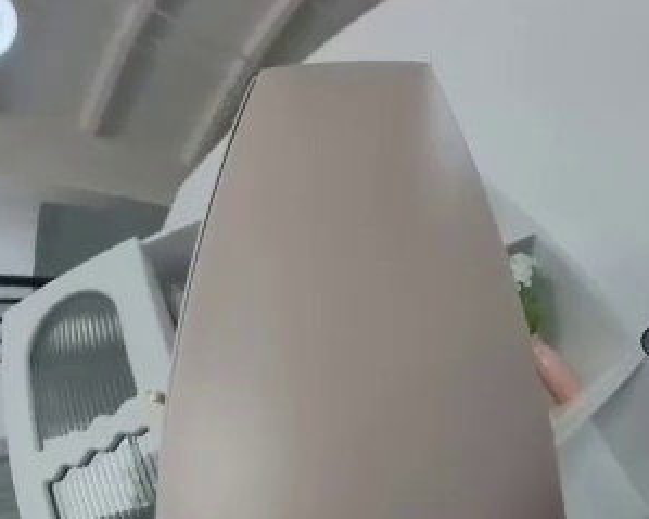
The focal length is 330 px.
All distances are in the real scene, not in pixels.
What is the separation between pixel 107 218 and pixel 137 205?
0.375m

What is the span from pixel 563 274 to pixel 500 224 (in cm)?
17.4

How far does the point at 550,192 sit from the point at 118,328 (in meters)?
0.913

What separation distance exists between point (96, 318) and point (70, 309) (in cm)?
6.4

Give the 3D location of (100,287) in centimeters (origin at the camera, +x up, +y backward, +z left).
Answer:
(-2.8, -49.8, 36.8)

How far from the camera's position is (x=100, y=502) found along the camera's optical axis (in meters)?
0.294

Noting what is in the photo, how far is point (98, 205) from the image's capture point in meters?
3.393

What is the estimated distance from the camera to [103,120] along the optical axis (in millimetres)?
3814

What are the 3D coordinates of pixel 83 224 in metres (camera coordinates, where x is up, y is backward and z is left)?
(0.521, -3.401, 2.676)

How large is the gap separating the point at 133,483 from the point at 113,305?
0.273 meters

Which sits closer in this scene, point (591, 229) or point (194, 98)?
point (591, 229)

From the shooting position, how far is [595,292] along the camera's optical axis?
50.1 centimetres

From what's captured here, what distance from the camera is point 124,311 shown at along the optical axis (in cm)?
46.4

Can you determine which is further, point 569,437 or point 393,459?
point 569,437

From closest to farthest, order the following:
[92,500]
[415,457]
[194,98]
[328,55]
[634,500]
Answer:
[415,457]
[92,500]
[634,500]
[328,55]
[194,98]

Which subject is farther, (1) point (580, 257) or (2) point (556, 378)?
(1) point (580, 257)

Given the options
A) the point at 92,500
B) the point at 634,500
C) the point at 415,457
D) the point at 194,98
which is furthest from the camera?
the point at 194,98

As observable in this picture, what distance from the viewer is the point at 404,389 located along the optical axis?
2.44 inches

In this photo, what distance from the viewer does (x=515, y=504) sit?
45mm

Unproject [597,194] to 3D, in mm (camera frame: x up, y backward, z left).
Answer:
(182, -604, -588)

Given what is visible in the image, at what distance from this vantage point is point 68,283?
509mm

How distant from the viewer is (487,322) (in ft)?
0.226

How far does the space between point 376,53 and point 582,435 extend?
1.564 meters
